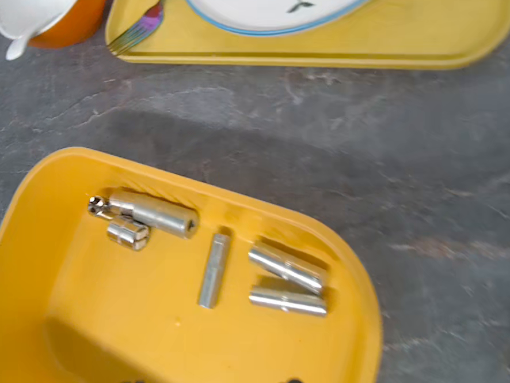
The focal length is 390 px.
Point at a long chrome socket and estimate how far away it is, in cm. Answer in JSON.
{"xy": [272, 259], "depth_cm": 24.0}
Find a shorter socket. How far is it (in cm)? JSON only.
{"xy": [268, 297], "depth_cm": 23.7}
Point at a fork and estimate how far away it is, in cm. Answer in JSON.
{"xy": [145, 26], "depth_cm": 34.9}
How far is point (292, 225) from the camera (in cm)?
19.5
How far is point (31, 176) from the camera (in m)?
0.273
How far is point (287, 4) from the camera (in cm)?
29.0
